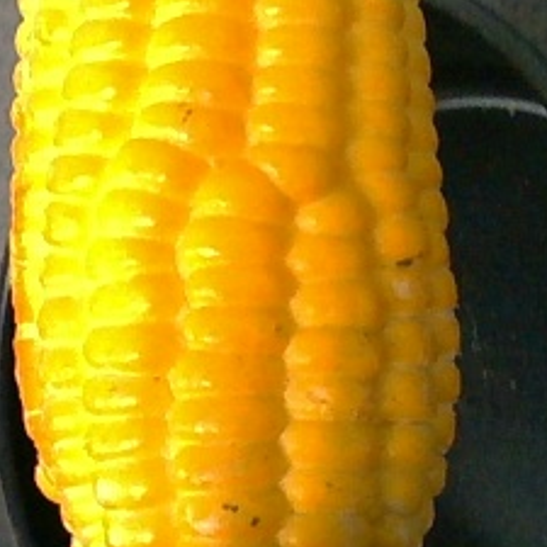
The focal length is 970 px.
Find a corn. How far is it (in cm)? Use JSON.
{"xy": [237, 292], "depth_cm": 7.8}
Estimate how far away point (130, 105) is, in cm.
8.5
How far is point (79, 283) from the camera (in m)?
0.09
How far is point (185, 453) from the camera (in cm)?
7.8
